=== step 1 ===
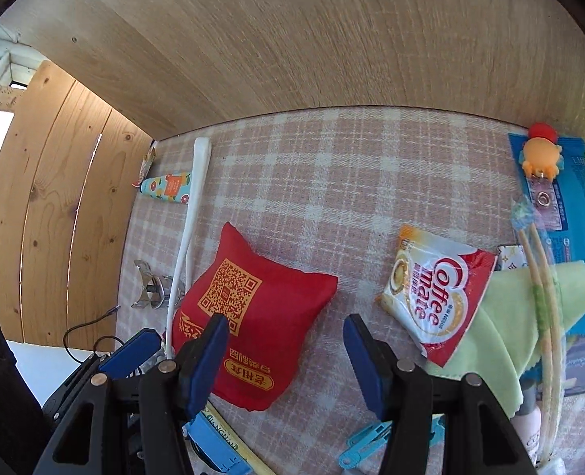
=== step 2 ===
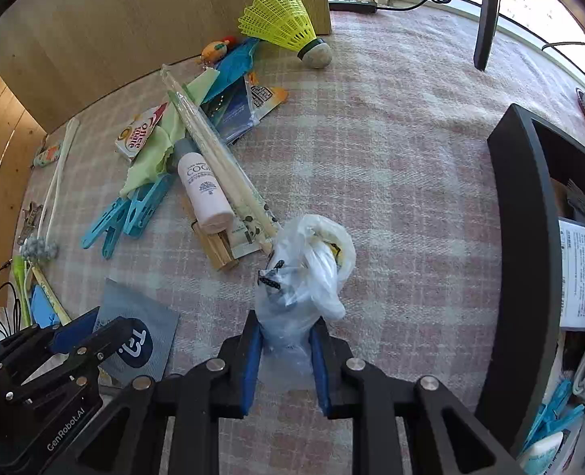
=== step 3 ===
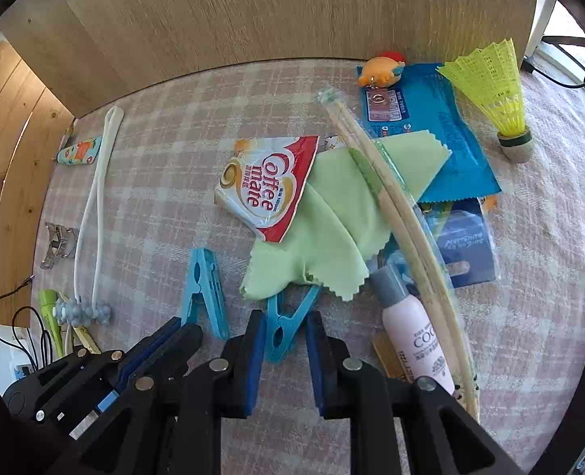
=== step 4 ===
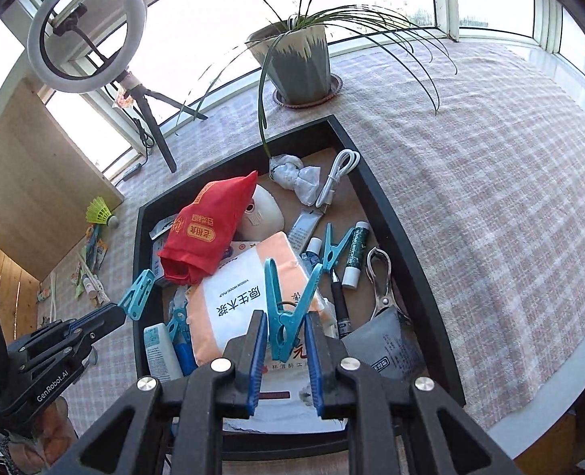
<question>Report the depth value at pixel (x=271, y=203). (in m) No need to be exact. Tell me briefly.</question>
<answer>Estimated at 0.27 metres.</answer>
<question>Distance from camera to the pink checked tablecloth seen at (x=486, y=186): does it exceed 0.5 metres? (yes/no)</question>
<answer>No.</answer>
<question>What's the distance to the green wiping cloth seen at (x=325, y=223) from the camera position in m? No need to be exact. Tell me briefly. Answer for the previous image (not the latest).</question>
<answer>About 0.12 metres from the camera.</answer>
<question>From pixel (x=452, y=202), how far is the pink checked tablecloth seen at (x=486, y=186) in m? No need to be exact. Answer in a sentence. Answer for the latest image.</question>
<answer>I get 0.07 metres.</answer>
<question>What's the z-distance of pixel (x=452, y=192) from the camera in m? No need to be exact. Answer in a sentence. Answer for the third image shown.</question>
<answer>It's roughly 0.09 metres from the lens.</answer>
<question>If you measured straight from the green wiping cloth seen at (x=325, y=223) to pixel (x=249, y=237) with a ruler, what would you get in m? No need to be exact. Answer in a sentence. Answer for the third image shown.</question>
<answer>My estimate is 0.05 metres.</answer>
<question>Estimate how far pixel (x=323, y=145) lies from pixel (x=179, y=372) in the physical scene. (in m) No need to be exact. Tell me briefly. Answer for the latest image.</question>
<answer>Looks like 0.33 metres.</answer>
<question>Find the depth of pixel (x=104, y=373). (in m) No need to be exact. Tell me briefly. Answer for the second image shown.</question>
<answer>0.13 metres, roughly.</answer>
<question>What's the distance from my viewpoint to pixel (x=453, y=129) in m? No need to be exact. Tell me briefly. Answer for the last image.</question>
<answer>Looks like 0.29 metres.</answer>
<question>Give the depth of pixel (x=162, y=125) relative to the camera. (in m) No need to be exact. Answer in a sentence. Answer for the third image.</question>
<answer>That's 0.18 metres.</answer>
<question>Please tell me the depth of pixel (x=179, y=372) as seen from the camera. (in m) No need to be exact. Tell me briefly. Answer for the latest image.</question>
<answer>0.21 metres or so.</answer>
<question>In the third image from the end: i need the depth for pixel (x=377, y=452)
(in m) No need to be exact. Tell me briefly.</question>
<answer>Depth: 0.04 metres.</answer>
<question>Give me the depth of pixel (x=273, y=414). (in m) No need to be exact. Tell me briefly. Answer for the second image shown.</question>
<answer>0.12 metres or so.</answer>
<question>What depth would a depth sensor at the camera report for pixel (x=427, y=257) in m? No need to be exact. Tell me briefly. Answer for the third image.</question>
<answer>Maybe 0.09 metres.</answer>
